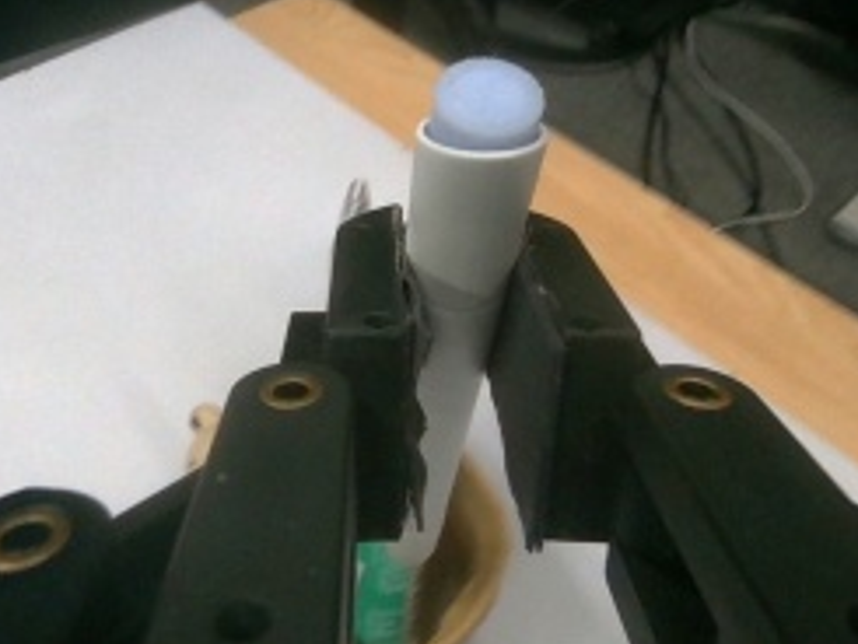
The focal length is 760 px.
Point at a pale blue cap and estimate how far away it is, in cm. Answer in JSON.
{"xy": [492, 96], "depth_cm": 8.0}
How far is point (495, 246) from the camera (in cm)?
8.8
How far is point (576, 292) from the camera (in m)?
0.08
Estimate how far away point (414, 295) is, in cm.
9.3
